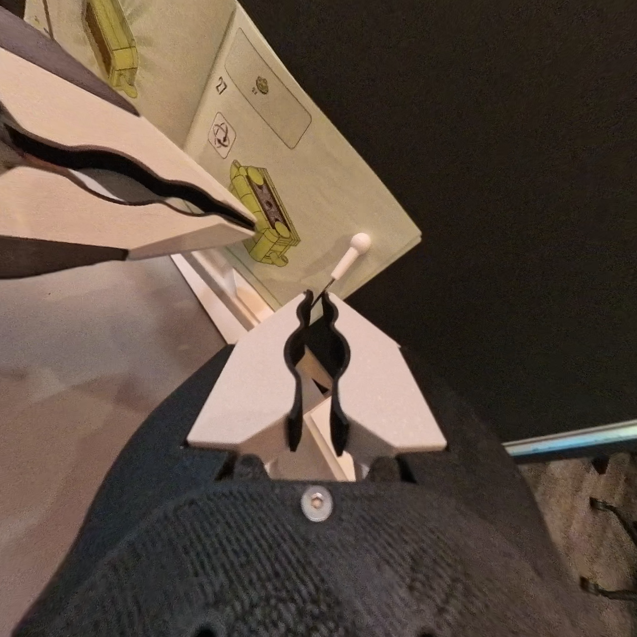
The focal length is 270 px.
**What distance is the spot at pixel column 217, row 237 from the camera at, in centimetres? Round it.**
About 14 centimetres.

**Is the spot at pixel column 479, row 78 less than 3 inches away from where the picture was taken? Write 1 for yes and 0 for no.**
0

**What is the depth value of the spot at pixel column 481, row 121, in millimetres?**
95 millimetres.

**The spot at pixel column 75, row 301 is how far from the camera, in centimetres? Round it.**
26 centimetres, roughly.

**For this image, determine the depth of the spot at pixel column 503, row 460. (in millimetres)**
The spot at pixel column 503, row 460 sits about 61 millimetres away.

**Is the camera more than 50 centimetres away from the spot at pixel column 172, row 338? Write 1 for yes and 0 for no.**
0

